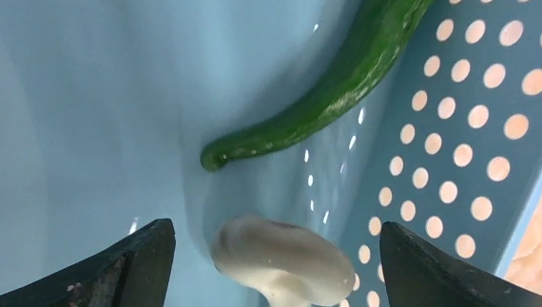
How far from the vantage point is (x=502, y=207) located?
14.4 centimetres

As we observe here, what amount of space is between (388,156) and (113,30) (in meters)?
0.128

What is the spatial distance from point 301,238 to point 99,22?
10.9 centimetres

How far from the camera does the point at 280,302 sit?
17.9 centimetres

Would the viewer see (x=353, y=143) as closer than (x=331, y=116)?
No

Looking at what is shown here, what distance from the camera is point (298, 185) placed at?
0.637 feet

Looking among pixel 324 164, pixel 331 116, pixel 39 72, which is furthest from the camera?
pixel 324 164

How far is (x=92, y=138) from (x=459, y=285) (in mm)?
135

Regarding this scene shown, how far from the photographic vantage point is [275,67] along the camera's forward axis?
17.4 centimetres

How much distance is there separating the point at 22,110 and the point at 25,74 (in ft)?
0.042

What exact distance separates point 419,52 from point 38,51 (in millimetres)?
152

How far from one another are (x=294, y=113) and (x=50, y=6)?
0.096 meters

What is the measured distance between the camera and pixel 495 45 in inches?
6.02

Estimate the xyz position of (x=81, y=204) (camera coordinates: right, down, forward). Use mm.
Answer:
(-76, 21, 163)

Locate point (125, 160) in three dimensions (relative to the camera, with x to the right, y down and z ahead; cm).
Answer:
(-5.8, 0.3, 16.4)

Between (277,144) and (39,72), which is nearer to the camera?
(39,72)

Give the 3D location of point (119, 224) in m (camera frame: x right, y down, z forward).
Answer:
(-0.063, 0.030, 0.170)

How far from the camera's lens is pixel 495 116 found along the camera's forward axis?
0.489ft

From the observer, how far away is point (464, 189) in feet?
0.514

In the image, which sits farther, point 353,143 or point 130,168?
point 353,143

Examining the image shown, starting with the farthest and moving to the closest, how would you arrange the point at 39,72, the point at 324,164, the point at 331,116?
the point at 324,164 → the point at 331,116 → the point at 39,72

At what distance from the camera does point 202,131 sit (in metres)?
0.171

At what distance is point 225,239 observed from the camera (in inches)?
6.76
